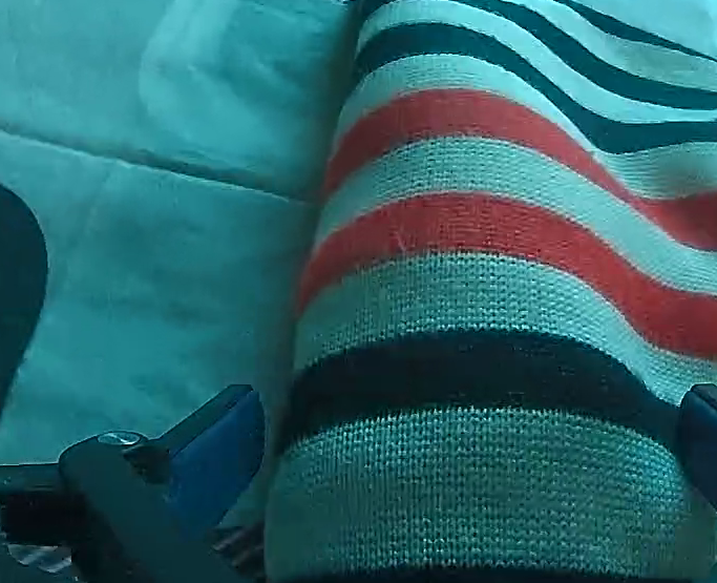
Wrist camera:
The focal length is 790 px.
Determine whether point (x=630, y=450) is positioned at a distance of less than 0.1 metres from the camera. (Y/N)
N.

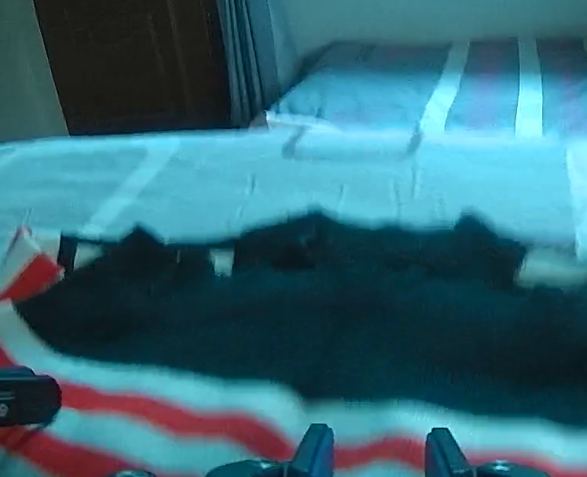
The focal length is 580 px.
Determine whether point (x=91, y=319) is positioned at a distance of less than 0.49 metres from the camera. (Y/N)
Y.

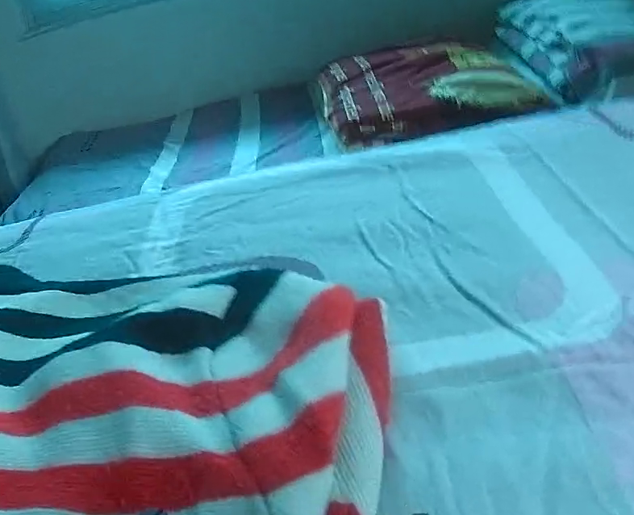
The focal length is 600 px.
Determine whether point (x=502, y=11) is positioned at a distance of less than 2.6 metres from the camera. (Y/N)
Y.

